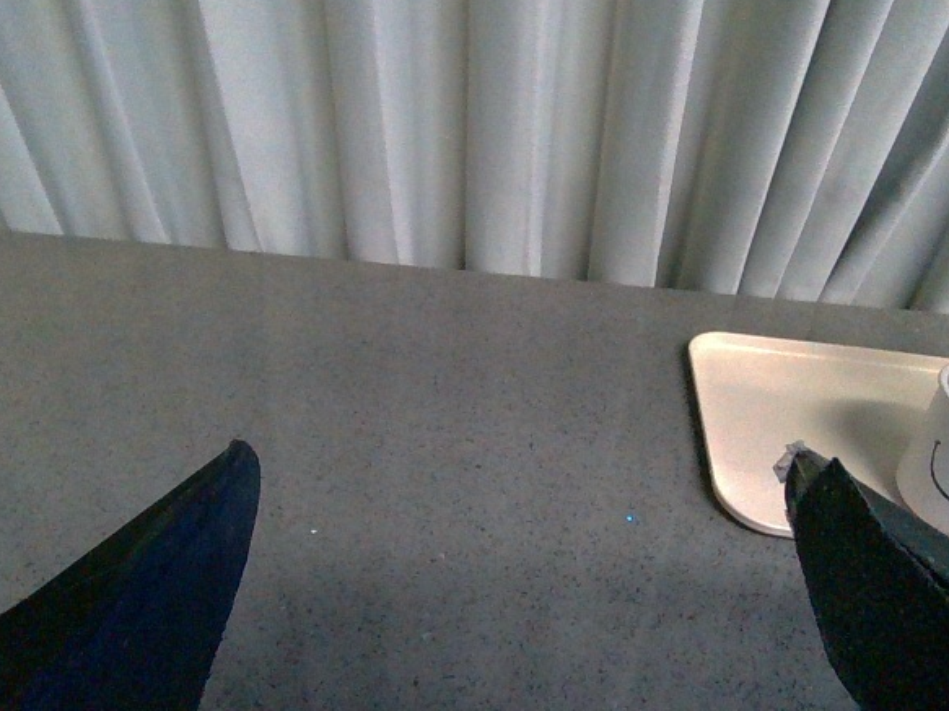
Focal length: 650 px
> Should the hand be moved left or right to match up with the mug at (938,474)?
right
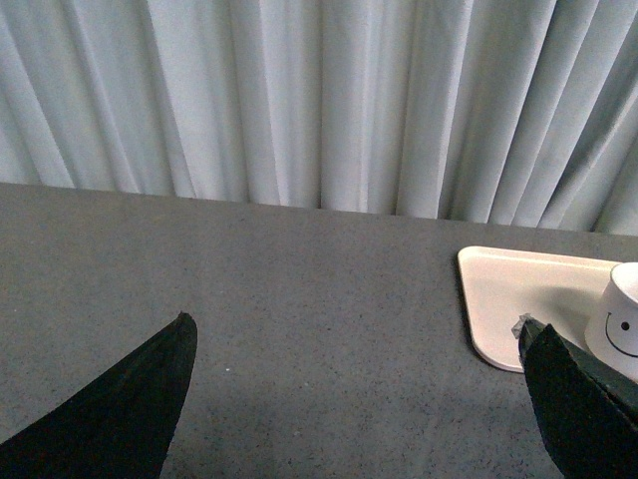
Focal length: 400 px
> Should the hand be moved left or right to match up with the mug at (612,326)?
right
